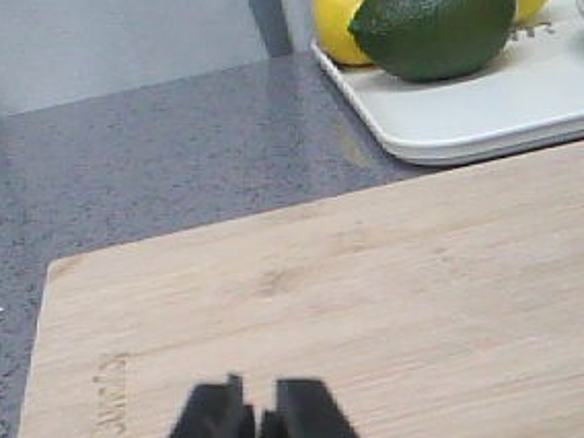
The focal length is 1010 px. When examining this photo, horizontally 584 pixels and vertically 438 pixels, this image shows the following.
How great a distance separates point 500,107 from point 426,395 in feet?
0.848

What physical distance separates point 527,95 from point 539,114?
2.9cm

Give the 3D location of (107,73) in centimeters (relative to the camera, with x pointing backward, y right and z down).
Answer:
(-65.8, -12.0, -9.5)

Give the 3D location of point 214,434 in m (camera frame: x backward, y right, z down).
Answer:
(-0.098, -0.007, 0.021)

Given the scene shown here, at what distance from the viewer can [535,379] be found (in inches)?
9.90

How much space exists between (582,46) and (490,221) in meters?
0.252

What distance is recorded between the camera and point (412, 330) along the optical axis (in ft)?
0.928

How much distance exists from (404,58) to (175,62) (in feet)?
0.651

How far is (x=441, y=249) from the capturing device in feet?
1.069

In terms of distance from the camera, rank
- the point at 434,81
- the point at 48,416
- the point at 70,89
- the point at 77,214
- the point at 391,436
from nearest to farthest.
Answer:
the point at 391,436
the point at 48,416
the point at 77,214
the point at 434,81
the point at 70,89

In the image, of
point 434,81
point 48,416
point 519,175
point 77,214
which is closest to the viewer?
point 48,416

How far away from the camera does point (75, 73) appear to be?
0.655m

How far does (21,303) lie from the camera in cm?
38.4

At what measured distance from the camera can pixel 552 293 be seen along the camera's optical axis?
0.950 feet

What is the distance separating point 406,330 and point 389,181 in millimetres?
156

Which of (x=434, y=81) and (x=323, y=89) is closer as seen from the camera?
(x=434, y=81)

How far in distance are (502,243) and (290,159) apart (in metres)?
0.173

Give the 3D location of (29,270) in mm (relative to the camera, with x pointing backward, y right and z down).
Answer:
(-412, -108, 21)

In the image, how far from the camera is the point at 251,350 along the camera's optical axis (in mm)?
287

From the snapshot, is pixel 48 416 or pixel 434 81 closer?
pixel 48 416

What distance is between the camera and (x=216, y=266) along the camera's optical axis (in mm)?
343

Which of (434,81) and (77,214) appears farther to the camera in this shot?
(434,81)

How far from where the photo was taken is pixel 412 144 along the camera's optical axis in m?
0.429
